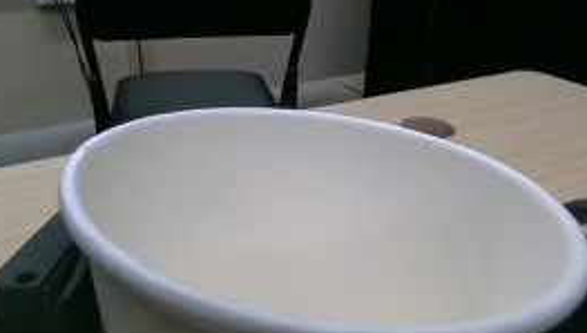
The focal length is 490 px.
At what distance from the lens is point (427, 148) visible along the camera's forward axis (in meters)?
0.10

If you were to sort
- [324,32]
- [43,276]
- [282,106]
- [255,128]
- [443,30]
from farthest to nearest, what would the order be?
[324,32] → [443,30] → [282,106] → [255,128] → [43,276]

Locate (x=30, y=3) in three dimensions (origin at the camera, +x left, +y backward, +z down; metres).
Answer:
(0.679, -1.201, -0.421)

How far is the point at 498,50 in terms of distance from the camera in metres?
1.37

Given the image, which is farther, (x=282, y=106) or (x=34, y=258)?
(x=282, y=106)

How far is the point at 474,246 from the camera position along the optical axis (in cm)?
8.9

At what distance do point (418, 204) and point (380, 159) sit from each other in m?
0.01

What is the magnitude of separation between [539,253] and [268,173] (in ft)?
0.17

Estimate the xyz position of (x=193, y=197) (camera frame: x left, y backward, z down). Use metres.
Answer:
(0.020, -0.095, 0.006)

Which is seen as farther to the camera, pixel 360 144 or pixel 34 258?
pixel 360 144

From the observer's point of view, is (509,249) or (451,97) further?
(451,97)

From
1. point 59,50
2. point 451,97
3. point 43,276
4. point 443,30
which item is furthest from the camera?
point 443,30

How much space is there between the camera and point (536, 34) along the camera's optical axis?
1274mm

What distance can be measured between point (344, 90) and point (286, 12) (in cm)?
87.4

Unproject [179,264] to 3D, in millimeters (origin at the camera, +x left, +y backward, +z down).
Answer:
(23, -95, 20)

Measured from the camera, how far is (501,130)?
46.5cm

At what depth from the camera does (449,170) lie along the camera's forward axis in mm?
95

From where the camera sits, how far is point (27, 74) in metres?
1.27

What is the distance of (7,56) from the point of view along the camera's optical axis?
1.23 meters

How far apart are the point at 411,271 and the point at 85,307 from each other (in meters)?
0.06

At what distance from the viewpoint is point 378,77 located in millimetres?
1520

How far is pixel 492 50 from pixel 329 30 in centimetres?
53.6
